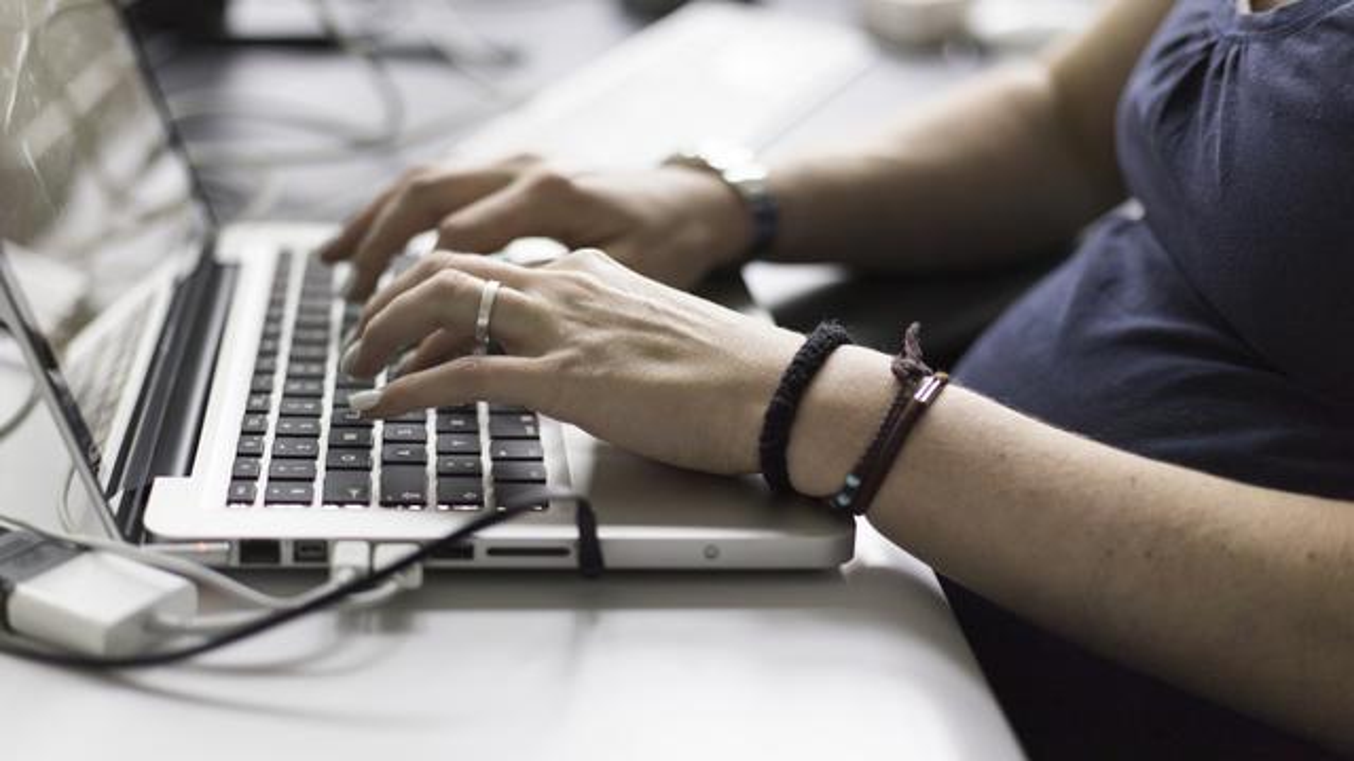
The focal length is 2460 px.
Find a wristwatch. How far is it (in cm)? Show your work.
Position in the image: (739, 182)
Edges: (703, 146), (777, 227)
Span in the image = sqrt((777 - 703)**2 + (227 - 146)**2) = 110 px
Physical span ~ 4.7 cm
Distance = focal length * physical span / span in the image = 2460 * 4.7 / 110 = 105.1 cm
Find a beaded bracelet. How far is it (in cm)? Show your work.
Position in the image: (893, 425)
Edges: (851, 512), (919, 326)
Span in the image = sqrt((919 - 851)**2 + (512 - 326)**2) = 198 px
Physical span ~ 6.6 cm
Distance = focal length * physical span / span in the image = 2460 * 6.6 / 198 = 82.0 cm
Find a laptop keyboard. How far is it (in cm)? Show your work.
Position in the image: (350, 444)
Edges: (252, 377), (544, 508)
Span in the image = sqrt((544 - 252)**2 + (508 - 377)**2) = 320 px
Physical span ~ 11.2 cm
Distance = focal length * physical span / span in the image = 2460 * 11.2 / 320 = 86.1 cm
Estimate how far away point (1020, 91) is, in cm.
115.3
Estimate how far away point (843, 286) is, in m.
1.108
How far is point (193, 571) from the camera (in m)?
0.786
